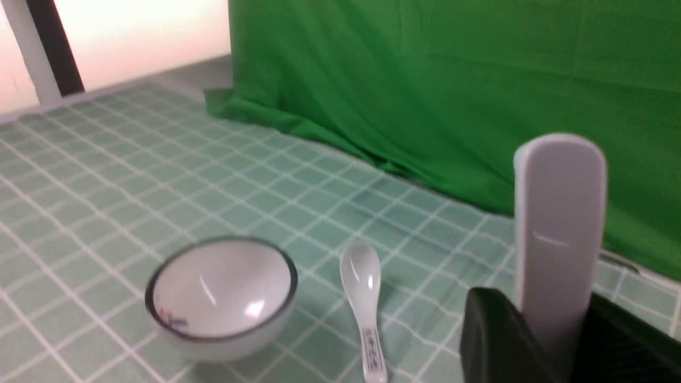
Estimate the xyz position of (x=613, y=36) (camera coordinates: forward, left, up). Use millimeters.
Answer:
(428, -232, 145)

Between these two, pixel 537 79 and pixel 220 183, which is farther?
pixel 220 183

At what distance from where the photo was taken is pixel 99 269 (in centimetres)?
46.1

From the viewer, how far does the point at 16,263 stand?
1.528 ft

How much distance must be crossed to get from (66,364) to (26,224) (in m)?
0.219

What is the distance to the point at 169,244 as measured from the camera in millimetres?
494

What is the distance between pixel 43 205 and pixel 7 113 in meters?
0.320

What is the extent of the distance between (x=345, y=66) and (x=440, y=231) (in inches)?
9.99

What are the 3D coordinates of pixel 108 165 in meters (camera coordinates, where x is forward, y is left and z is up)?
(0.626, 0.311, 0.045)

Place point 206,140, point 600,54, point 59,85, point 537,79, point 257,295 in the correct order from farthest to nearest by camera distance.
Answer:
point 59,85 → point 206,140 → point 537,79 → point 600,54 → point 257,295

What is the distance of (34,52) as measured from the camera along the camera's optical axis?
42.21 inches

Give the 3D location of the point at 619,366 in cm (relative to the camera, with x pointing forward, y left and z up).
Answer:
(8.3, -4.6, -2.8)

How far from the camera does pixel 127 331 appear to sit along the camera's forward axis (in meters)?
0.399

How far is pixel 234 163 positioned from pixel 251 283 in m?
0.266

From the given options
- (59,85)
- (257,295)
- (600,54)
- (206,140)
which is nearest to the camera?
(257,295)

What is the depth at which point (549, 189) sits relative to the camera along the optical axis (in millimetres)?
98

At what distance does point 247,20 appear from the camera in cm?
70.5

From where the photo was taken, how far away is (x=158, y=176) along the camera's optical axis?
607 millimetres

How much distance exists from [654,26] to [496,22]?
13.8 centimetres

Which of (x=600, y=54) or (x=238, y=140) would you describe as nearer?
(x=600, y=54)

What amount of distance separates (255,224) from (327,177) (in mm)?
127

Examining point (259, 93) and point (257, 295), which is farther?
point (259, 93)

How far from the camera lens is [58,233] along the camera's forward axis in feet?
1.660
